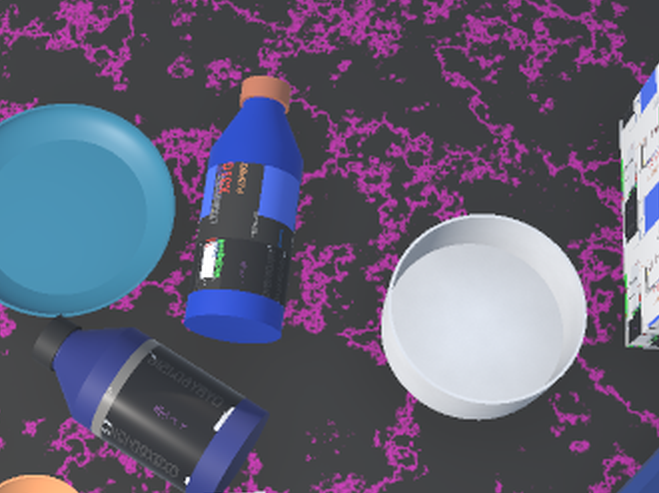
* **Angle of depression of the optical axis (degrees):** 70 deg
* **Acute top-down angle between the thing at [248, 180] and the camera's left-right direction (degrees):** 84 deg
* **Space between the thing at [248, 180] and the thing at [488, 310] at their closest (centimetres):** 5.7 centimetres
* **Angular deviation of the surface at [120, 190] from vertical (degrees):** 90 deg
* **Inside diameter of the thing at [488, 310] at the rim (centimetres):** 10.7 centimetres
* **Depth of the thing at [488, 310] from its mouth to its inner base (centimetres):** 4.3 centimetres
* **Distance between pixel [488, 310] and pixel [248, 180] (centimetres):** 16.4 centimetres
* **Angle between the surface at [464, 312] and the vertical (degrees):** 90 deg
